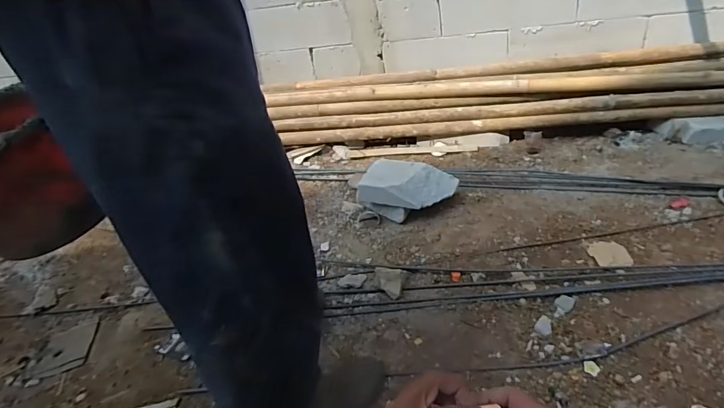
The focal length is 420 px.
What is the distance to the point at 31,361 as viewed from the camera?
1.430 m

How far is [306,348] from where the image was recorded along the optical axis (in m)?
0.817

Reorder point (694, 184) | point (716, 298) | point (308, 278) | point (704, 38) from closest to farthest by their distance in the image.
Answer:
point (308, 278) → point (716, 298) → point (694, 184) → point (704, 38)

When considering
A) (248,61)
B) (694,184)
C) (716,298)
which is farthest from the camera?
(694,184)

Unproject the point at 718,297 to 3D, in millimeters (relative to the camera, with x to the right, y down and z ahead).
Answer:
(928, 243, 996)

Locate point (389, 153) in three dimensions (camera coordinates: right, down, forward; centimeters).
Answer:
(14.0, -24.0, 195.5)

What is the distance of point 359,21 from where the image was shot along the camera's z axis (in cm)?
195.0

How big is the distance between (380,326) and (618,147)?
4.035 feet

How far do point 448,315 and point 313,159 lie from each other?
1.096 meters

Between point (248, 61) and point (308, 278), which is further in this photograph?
point (308, 278)

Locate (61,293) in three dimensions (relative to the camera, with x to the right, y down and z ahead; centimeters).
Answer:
(-104.3, 30.8, 160.5)

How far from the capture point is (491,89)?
5.711ft

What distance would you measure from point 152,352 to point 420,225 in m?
0.895

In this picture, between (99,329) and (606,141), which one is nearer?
(99,329)

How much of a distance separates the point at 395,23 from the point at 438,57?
25.6 cm

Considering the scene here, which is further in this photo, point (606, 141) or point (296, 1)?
point (296, 1)

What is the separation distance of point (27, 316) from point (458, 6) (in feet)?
6.699

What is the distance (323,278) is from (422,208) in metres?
0.407

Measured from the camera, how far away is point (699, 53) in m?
1.622

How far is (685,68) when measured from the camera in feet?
5.090

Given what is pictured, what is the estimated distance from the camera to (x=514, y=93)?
171.1 centimetres

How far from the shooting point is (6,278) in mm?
1878

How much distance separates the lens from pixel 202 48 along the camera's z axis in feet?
1.572
